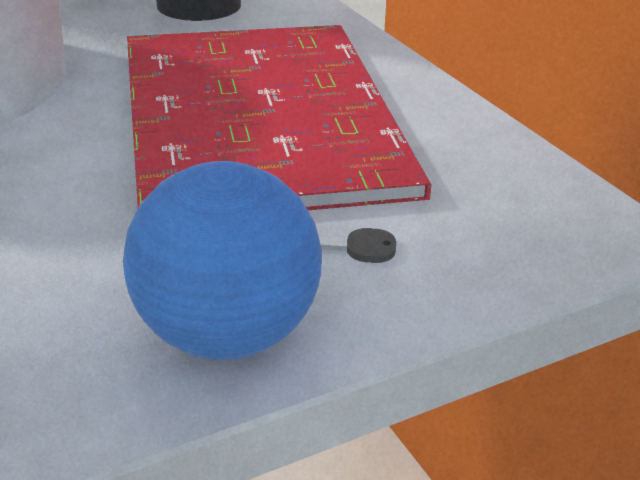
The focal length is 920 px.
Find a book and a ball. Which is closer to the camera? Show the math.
Book: pixel (269, 114), depth: about 49.6 cm
Ball: pixel (222, 260), depth: about 30.3 cm
Depths: 30.3 < 49.6
Closer to the camera: ball
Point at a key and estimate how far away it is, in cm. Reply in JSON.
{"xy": [364, 245], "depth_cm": 40.7}
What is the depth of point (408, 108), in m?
0.527
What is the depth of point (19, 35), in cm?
48.8
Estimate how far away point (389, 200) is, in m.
0.443
